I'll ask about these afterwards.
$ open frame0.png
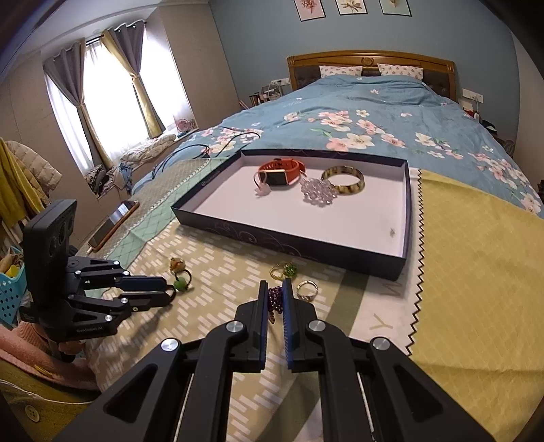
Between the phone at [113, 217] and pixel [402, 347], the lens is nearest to pixel [402, 347].
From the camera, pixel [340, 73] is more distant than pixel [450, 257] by 132.0 cm.
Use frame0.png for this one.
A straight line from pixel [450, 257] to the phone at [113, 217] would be 60.1 cm long.
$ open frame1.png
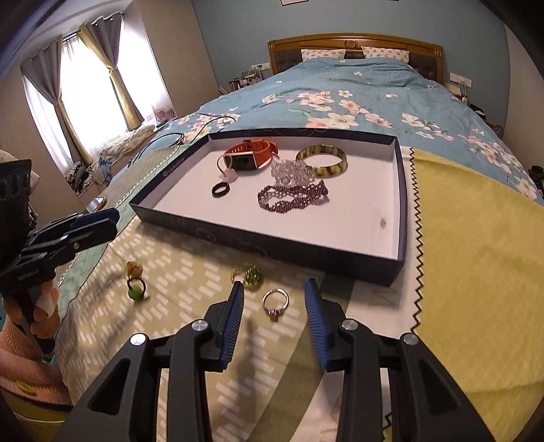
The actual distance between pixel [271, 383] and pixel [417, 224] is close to 17.3 cm.
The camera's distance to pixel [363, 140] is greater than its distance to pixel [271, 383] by 12.4 cm.
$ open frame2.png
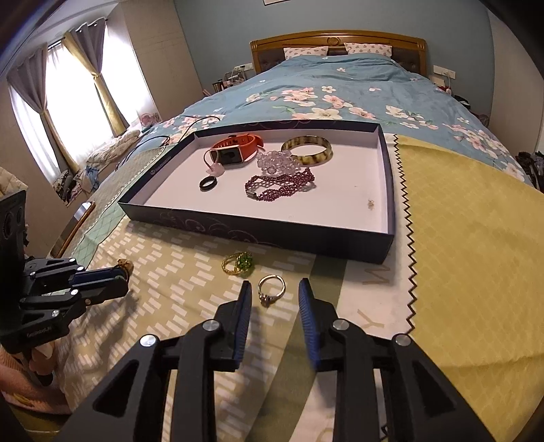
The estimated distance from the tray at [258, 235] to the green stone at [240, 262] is 2.5 cm.
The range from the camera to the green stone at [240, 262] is 14.9 cm.
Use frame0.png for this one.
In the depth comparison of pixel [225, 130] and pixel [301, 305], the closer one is pixel [301, 305].
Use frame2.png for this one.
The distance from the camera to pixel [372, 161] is 21.0 cm.
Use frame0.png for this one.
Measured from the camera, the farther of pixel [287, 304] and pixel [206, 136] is pixel [206, 136].
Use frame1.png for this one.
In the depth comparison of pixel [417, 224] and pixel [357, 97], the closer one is pixel [417, 224].
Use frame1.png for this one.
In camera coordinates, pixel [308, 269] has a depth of 15.2 cm.
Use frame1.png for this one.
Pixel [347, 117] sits 48.7 cm from the camera.
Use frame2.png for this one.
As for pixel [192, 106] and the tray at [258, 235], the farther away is pixel [192, 106].
